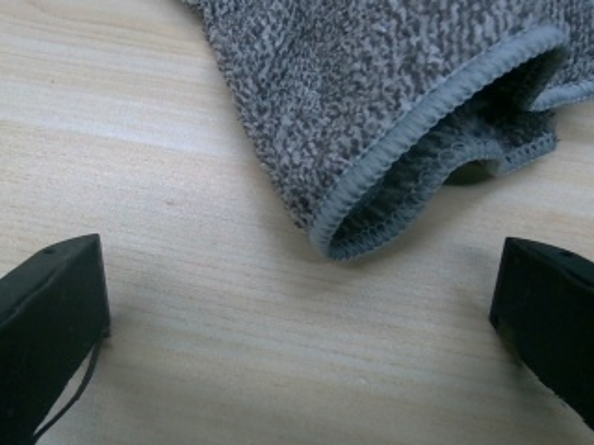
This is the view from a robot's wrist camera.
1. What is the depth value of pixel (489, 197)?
11.9 centimetres
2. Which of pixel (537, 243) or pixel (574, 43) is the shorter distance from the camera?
pixel (537, 243)
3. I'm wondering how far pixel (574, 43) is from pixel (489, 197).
4.8 centimetres
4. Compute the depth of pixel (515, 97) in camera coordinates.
10.5 centimetres
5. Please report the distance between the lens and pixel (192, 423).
8.6 centimetres
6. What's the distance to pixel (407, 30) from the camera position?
8.5 centimetres
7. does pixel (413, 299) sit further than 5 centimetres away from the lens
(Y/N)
Y
